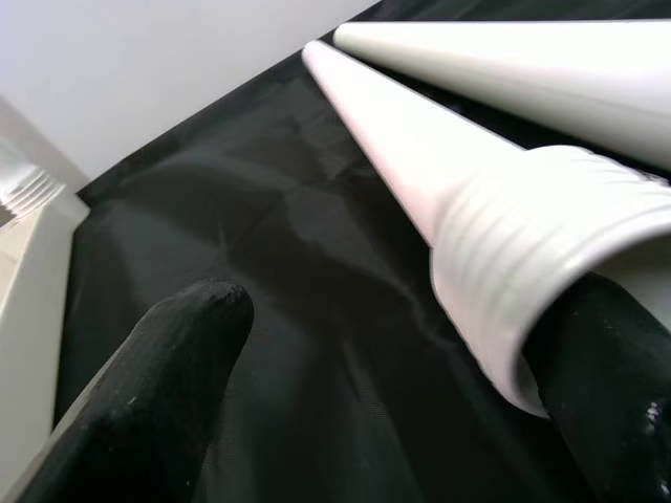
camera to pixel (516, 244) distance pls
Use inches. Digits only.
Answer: 2.9
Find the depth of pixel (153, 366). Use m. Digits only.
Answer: 0.063
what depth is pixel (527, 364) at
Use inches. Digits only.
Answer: 3.1
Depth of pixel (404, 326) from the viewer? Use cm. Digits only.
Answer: 14.6
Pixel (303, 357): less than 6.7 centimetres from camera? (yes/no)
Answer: no
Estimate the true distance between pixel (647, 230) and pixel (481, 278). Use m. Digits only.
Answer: 0.026
